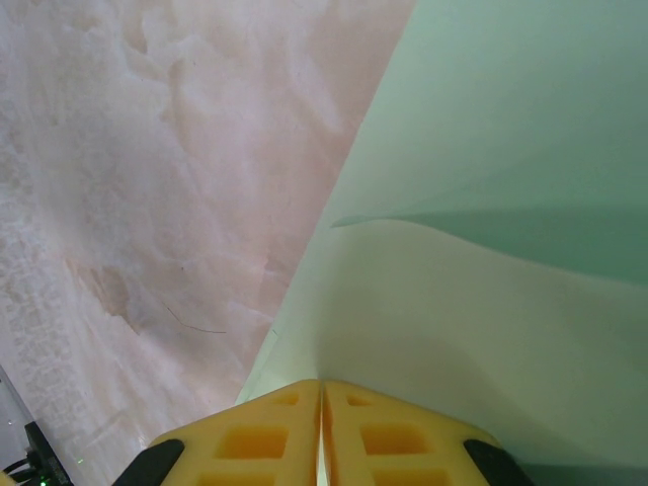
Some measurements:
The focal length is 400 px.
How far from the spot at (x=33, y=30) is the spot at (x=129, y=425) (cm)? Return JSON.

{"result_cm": 18.4}

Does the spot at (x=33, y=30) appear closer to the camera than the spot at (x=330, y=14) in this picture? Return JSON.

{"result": false}

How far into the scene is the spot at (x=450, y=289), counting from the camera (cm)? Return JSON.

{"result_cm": 6.5}

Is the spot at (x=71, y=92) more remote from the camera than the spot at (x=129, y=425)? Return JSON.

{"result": false}

